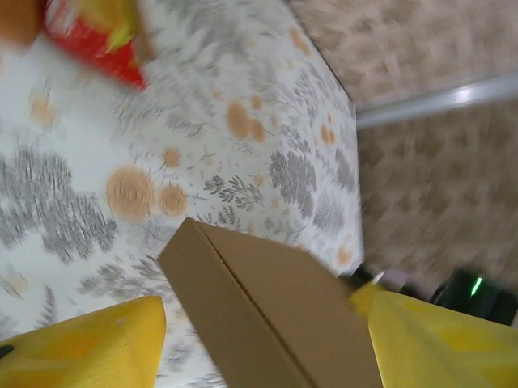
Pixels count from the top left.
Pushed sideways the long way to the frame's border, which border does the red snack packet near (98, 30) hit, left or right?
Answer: Right
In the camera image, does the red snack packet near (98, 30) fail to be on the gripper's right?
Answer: Yes
